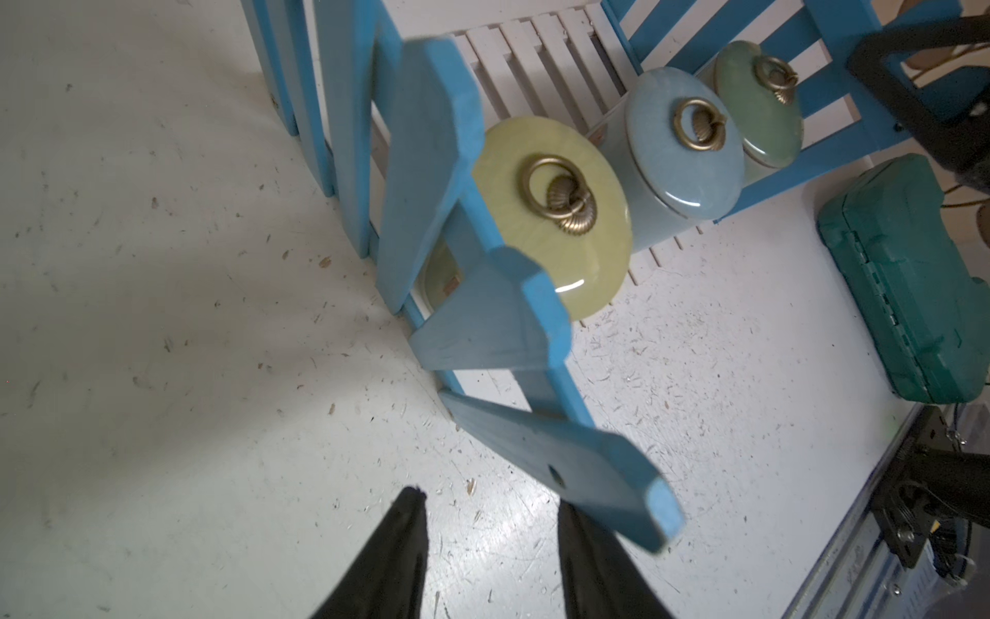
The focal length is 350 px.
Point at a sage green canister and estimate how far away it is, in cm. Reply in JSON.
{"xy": [754, 82], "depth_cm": 20.2}
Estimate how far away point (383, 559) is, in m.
0.067
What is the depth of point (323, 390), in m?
0.186
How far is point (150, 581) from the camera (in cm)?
14.9
